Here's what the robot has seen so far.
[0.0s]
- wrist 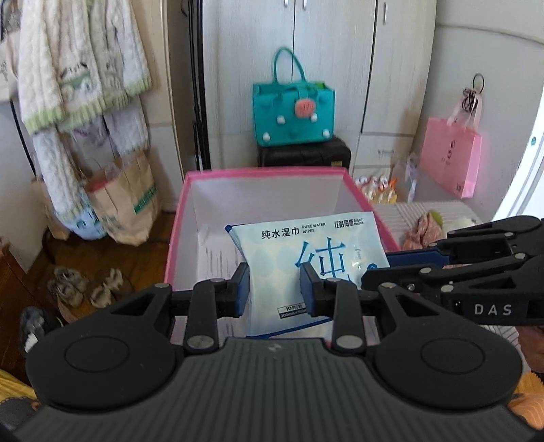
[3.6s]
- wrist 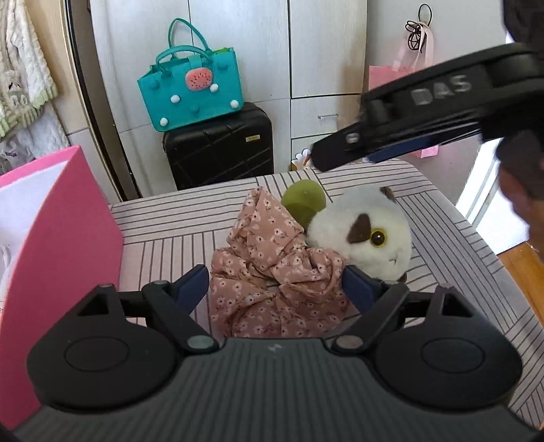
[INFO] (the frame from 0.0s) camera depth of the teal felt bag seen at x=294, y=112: 0.837 metres.
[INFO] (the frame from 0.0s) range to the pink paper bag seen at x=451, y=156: 0.839 metres.
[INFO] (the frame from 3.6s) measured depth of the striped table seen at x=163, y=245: 0.225 metres.
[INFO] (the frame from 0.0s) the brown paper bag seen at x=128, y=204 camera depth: 0.904 metres.
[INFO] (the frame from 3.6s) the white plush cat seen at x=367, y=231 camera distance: 0.142 metres.
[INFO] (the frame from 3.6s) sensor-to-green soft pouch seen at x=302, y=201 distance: 0.203 metres.
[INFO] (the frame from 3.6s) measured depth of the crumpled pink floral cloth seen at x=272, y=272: 0.162 metres.
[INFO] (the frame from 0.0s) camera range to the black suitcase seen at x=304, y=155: 0.906 metres.
